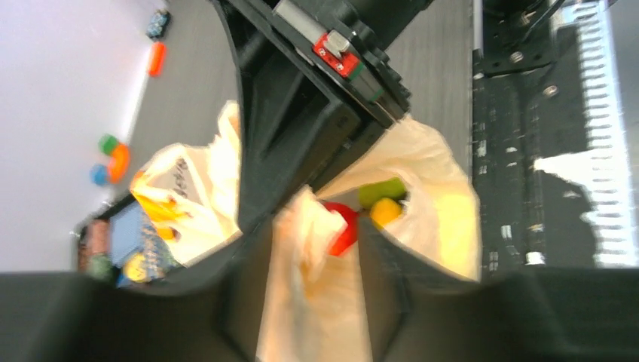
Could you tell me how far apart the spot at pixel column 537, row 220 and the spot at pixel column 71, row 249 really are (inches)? 31.6 in.
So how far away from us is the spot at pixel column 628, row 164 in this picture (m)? 0.297 m.
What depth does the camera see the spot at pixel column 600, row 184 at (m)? 0.302 m.
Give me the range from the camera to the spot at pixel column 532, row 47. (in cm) 36.2 cm.
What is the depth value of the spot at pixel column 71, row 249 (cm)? 65.7 cm.
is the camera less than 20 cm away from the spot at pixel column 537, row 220 No.
